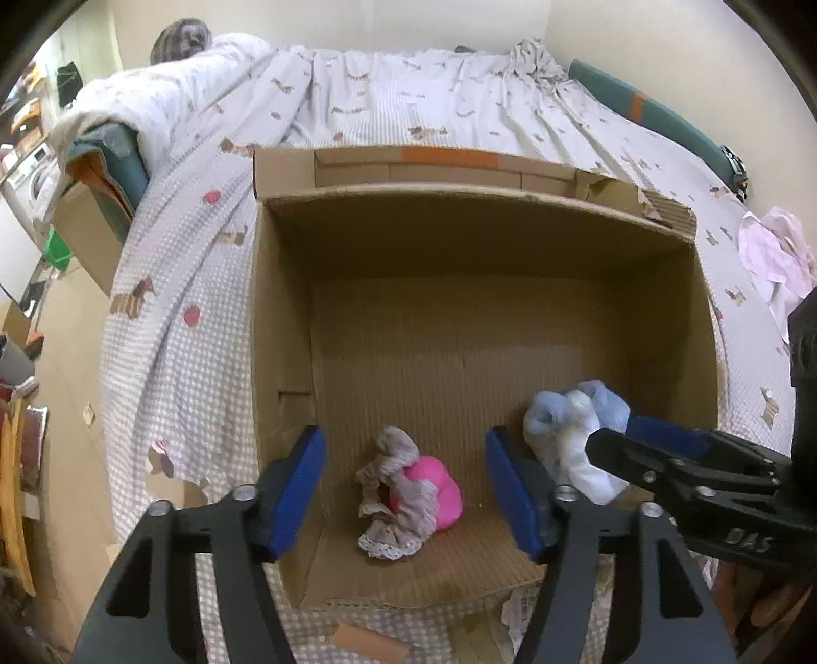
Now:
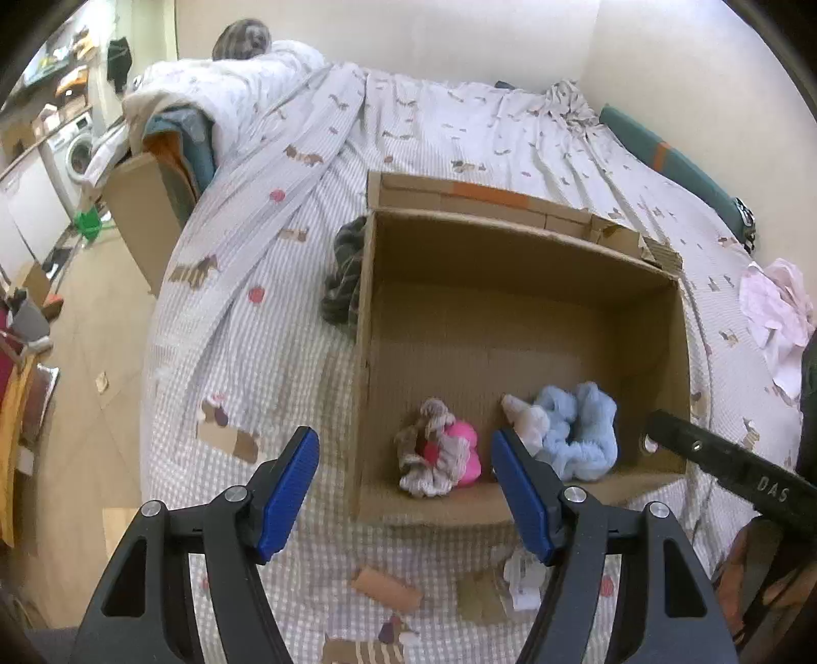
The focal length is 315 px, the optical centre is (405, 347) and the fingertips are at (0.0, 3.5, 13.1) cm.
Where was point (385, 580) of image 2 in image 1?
[366, 634]
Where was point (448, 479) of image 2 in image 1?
[414, 537]
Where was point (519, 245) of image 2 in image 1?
[487, 213]
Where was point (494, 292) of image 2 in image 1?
[462, 277]
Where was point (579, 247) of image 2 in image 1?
[566, 207]
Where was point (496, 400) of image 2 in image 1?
[477, 415]
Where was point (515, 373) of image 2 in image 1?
[500, 377]
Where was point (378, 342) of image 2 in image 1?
[320, 360]
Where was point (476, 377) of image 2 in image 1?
[448, 389]
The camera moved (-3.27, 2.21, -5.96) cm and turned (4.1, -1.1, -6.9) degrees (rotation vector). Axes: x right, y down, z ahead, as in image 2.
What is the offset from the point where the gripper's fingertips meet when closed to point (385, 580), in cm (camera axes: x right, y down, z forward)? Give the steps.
Same point in image 1: (366, 634)
Lens distortion: too large to triangulate
Depth by eye ≈ 18.8 cm
Right of the camera ≈ -1.5 cm
Down from the camera ≈ 17.3 cm
From the fingertips = (right, down, depth) - fingertips = (-1.5, 17.3, 18.8) - (0.0, 3.5, 13.1) = (-1.5, 13.8, 5.7) cm
Between the fingers? no
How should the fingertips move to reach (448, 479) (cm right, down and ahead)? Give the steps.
Same point in image 1: (414, 537)
Lens distortion: too large to triangulate
Depth by eye ≈ 19.8 cm
Right of the camera ≈ 2.9 cm
Down from the camera ≈ 8.9 cm
From the fingertips = (right, down, depth) - fingertips = (2.9, 8.9, 19.8) - (0.0, 3.5, 13.1) = (2.9, 5.4, 6.7) cm
Between the fingers? no
